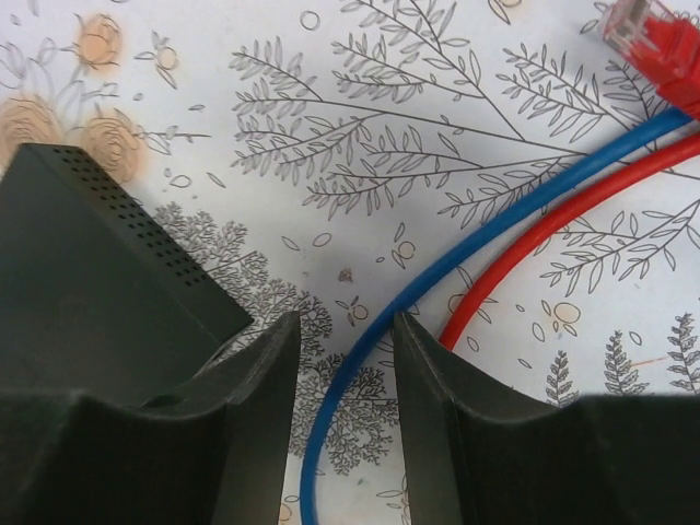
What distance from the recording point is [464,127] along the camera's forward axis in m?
0.14

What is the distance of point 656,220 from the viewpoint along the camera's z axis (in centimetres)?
12.8

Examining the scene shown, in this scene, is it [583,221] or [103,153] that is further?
[103,153]

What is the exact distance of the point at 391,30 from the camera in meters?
0.14

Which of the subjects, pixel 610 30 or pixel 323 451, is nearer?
pixel 610 30

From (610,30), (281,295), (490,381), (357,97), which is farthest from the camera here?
(281,295)

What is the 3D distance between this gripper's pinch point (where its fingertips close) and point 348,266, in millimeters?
20

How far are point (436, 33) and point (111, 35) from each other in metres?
0.12

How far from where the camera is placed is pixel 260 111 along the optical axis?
0.15 m

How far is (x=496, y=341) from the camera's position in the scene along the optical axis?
0.15 m

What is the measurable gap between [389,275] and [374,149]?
43mm

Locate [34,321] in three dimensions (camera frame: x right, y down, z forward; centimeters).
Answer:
(-12.0, 2.0, 16.2)

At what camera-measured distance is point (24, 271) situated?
0.16 m

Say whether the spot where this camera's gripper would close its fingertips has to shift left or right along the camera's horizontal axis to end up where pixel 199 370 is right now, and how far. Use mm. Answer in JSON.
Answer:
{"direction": "left", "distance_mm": 51}

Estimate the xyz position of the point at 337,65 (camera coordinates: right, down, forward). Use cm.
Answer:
(-0.4, -6.7, 14.1)

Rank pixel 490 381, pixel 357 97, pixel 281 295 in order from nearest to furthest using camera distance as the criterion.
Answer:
1. pixel 490 381
2. pixel 357 97
3. pixel 281 295

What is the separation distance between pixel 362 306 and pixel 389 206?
3.8cm

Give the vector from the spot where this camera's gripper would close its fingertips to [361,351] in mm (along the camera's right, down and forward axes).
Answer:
(5, 12, 10)

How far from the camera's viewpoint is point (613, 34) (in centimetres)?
11.4

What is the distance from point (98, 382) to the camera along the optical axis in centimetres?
16.1

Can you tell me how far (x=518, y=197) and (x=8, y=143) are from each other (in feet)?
0.67

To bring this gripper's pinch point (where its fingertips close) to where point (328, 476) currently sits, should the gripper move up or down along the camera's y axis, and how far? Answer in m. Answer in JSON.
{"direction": "down", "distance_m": 0.066}

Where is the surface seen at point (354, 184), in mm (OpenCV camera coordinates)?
(2, -29, 148)

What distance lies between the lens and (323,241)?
6.09 inches

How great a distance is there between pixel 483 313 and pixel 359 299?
4.4 centimetres

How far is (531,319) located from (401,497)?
8.7 centimetres

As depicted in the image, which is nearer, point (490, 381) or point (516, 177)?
point (490, 381)
